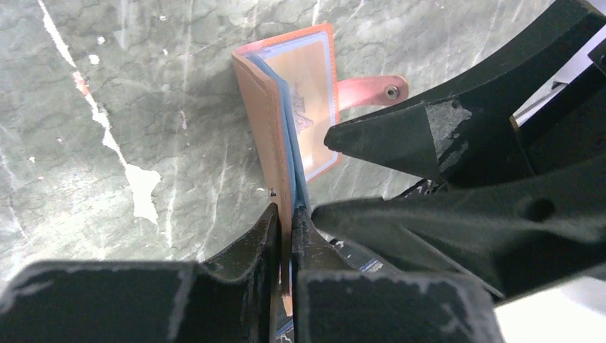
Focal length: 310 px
distance from fingertips to the card holder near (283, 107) (millimeters): 54
